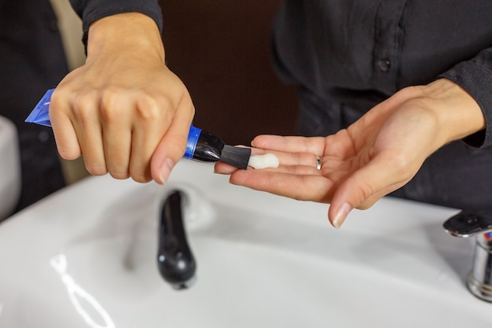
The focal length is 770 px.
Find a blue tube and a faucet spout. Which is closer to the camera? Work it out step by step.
Blue tube: pixel (44, 120), depth ~ 56.9 cm
Faucet spout: pixel (174, 245), depth ~ 67.7 cm
Compare the depths: 56.9 < 67.7
Closer to the camera: blue tube
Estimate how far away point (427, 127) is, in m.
0.597
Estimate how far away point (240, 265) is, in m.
0.743
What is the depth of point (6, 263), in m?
0.692
